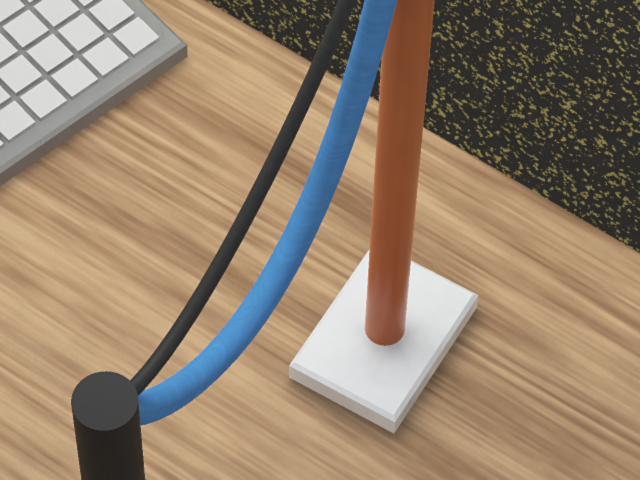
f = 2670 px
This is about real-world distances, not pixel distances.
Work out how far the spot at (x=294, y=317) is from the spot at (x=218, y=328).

Straight line: 0.04 metres.

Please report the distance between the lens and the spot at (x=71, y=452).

The depth is 1.20 metres.

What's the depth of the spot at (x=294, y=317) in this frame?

Estimated at 1.23 metres.

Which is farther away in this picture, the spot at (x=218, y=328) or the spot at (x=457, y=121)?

That would be the spot at (x=457, y=121).

